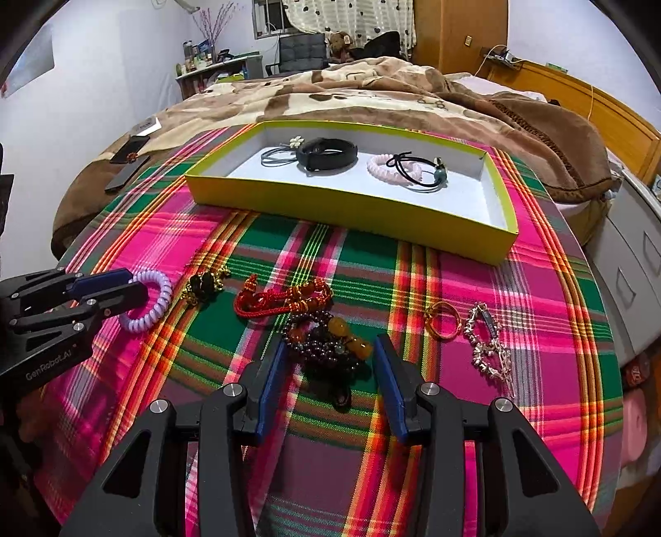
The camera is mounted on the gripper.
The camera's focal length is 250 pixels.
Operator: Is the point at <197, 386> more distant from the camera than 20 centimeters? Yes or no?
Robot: no
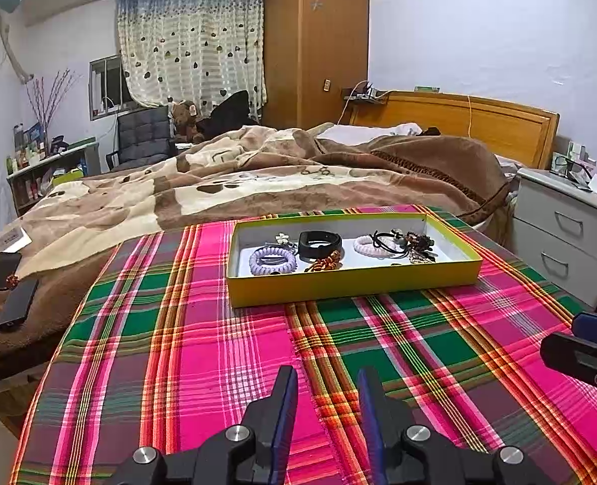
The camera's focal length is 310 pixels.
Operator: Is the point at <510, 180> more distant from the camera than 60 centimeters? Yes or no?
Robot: yes
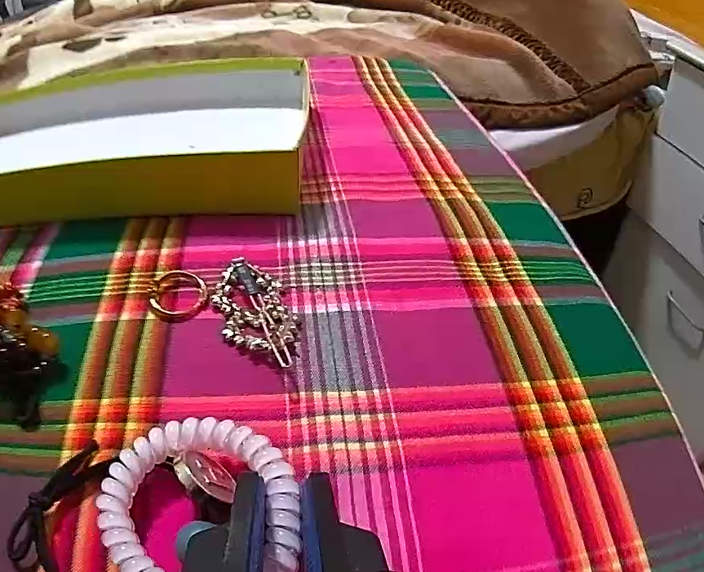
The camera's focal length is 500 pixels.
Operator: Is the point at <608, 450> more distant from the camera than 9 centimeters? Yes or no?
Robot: yes
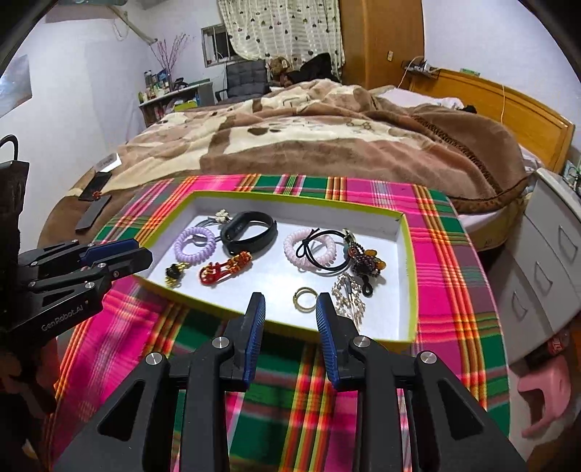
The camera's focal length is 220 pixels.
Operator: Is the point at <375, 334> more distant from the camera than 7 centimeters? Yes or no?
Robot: yes
